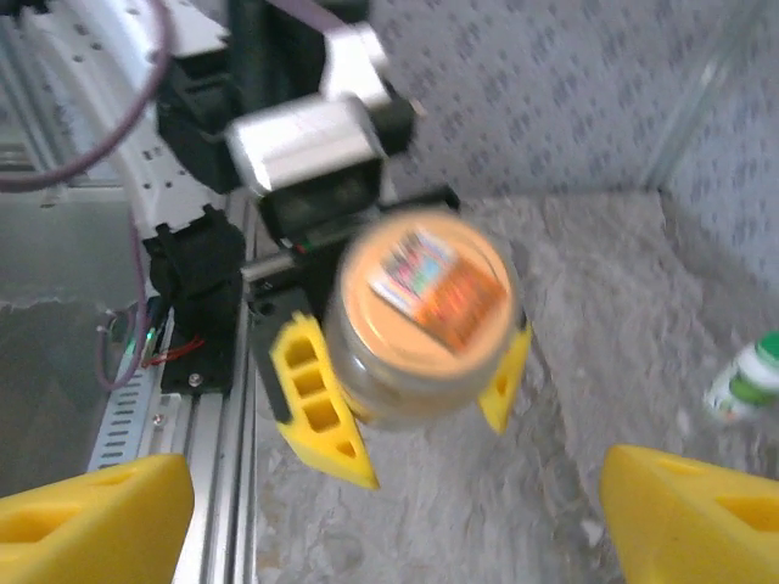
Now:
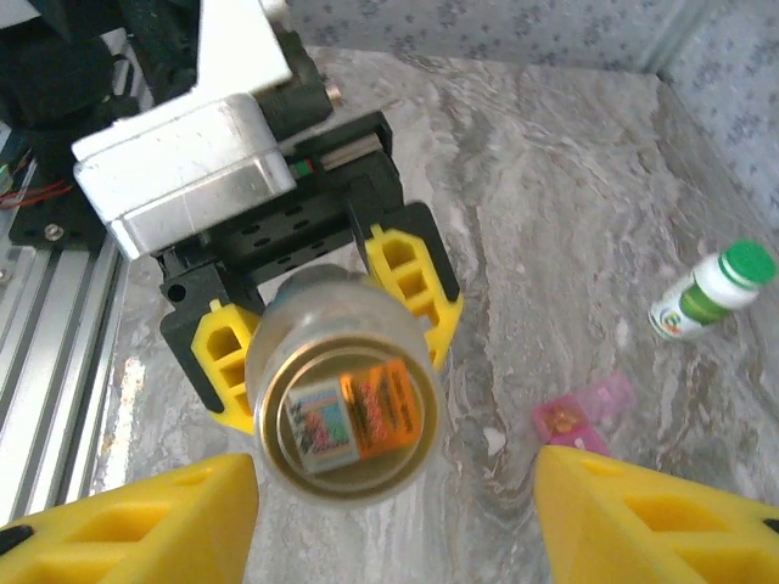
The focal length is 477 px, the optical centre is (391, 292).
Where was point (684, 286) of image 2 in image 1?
[730, 374]
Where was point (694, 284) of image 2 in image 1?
[738, 371]
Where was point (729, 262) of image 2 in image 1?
[766, 349]
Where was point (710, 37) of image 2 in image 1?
[695, 159]
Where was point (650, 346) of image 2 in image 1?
[712, 431]
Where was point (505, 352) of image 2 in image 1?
[584, 449]
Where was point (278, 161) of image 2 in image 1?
moved
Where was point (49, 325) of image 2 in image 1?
[199, 459]
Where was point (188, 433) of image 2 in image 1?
[328, 546]
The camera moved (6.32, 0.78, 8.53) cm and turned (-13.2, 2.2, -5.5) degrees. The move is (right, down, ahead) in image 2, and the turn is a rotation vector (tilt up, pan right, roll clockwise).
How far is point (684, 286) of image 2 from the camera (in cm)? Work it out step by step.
In image 1: (730, 374)
Lens distortion: small
Without the rotation = (730, 374) rotated by (13.2, -2.2, 5.5) degrees = (693, 293)
Shift in x = 693 − 684 = 9 px, too small to triangulate
Depth ≈ 42.6 cm
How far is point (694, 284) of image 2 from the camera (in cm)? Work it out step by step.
In image 1: (738, 371)
Lens distortion: small
Without the rotation = (738, 371) rotated by (13.2, -2.2, 5.5) degrees = (701, 290)
Shift in x = 701 − 694 = 7 px, too small to triangulate
Depth ≈ 41.5 cm
